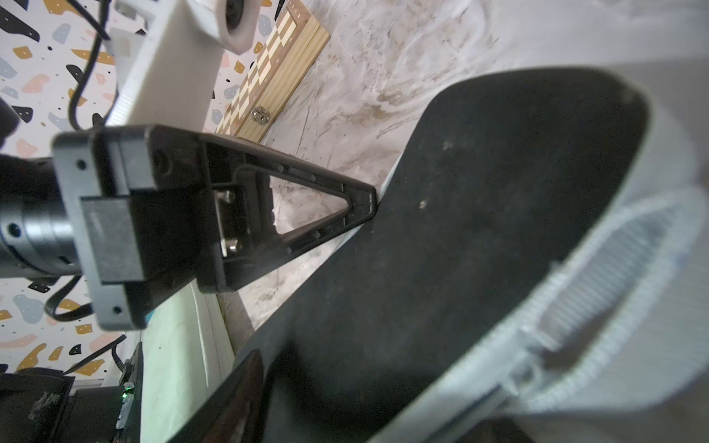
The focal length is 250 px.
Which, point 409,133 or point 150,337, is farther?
point 150,337

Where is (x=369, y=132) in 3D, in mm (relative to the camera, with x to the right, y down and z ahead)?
(14, -57, 174)

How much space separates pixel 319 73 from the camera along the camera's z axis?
26.8 centimetres

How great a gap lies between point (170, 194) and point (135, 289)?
0.032 metres

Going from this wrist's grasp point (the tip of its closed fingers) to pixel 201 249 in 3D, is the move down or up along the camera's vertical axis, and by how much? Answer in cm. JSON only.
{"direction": "up", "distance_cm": 3.9}

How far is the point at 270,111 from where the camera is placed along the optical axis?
0.311m

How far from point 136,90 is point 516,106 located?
0.441ft

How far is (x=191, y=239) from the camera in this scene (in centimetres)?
10.0

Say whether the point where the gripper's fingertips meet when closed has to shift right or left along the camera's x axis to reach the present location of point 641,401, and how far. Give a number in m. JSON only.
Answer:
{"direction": "right", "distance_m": 0.073}

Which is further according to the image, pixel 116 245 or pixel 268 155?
pixel 268 155

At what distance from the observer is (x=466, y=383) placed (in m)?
0.062

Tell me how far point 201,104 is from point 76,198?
67mm

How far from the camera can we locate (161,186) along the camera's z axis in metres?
0.078

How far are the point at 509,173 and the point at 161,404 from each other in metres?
0.248

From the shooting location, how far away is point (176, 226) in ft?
0.302

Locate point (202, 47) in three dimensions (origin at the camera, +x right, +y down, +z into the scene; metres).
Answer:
(-0.065, -0.071, 0.110)

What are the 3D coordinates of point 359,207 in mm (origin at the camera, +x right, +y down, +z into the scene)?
(5, -6, 120)

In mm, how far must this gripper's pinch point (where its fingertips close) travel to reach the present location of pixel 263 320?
124

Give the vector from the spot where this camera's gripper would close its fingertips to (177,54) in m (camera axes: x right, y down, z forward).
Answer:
(-0.070, -0.113, 0.005)

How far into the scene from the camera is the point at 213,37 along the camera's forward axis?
11.0 centimetres

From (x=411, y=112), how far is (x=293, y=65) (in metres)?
0.196

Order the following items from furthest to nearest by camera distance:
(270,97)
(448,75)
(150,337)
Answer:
(270,97)
(150,337)
(448,75)

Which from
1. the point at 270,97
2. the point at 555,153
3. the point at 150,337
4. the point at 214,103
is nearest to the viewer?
the point at 555,153

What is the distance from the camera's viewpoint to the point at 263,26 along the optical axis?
1.853 ft

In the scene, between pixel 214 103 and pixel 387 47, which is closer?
pixel 387 47

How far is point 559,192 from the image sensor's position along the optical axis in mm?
58

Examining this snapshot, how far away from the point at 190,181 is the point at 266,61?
0.975ft
